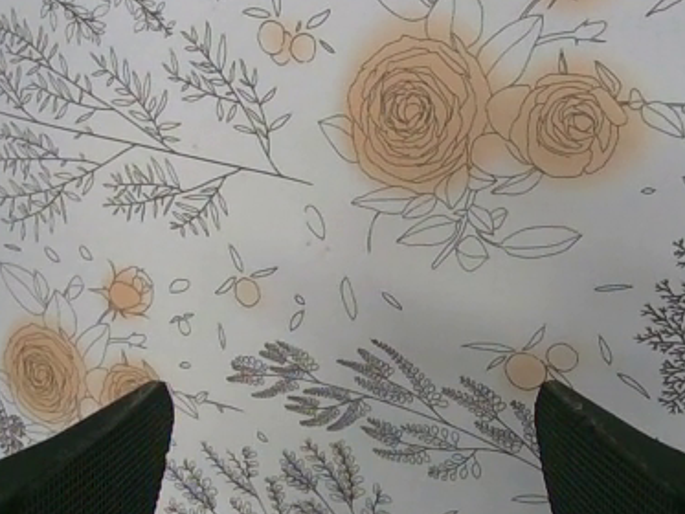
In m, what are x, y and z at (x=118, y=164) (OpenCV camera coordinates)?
(-0.074, -0.030, 0.241)

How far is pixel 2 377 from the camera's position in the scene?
280 millimetres

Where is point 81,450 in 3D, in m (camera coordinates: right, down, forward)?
(-0.037, 0.028, 0.103)

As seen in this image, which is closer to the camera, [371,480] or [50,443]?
[50,443]

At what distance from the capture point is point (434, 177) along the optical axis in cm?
20.0

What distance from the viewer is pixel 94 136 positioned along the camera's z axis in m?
0.24

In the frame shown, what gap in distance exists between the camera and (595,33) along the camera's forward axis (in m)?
0.18

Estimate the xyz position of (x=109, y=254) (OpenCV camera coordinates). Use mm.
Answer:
(-80, -1, 249)

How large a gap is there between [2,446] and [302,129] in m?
0.18

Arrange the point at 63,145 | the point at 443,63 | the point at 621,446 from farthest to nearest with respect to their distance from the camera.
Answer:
1. the point at 63,145
2. the point at 443,63
3. the point at 621,446

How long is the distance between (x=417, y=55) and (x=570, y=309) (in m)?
0.08

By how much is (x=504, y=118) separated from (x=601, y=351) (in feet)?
0.22

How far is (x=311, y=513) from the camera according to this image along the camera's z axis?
0.23 metres

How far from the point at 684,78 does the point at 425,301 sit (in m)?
0.09

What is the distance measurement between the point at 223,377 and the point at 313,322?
0.04 metres

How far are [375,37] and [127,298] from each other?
121 millimetres

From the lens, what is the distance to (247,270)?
22.8cm

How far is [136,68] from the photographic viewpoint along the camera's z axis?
0.23 m

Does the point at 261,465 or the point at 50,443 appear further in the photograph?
the point at 261,465

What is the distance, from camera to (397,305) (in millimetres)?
210

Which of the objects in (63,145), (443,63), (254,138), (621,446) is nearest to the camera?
(621,446)

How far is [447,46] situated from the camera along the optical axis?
0.19m
